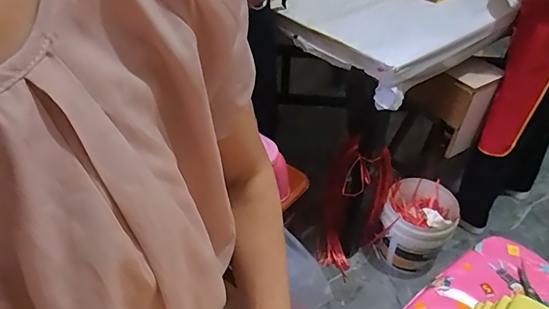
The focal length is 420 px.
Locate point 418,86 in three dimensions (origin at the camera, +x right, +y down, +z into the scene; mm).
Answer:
(510, -241, 1485)

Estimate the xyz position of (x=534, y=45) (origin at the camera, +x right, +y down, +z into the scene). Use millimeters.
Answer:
(805, -338, 1299)

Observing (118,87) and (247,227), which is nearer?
(118,87)

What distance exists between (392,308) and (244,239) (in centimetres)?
117.6

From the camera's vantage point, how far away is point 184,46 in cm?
24.2

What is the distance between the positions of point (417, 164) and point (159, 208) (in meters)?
2.022

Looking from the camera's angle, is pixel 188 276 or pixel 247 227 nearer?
pixel 188 276

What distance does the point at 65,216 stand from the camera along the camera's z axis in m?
0.193

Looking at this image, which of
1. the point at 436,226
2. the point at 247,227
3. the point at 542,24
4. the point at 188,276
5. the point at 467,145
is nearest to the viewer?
the point at 188,276

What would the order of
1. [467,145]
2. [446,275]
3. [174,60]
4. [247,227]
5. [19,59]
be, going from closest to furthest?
[19,59], [174,60], [247,227], [446,275], [467,145]

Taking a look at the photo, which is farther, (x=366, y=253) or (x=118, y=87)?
(x=366, y=253)

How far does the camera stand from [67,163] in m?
0.191

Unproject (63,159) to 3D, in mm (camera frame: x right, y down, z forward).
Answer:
(-96, 2, 190)

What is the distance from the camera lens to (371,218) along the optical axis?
58.91 inches

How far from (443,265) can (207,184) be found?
5.003ft

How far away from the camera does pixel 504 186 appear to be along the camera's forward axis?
1736 millimetres

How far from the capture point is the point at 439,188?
58.65 inches

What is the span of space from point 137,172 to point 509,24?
1525 mm

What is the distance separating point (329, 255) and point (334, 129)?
0.575 m

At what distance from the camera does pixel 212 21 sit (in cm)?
25.4

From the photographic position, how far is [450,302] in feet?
2.111

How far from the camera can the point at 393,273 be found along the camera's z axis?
1.533 m

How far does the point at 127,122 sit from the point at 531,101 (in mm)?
1569
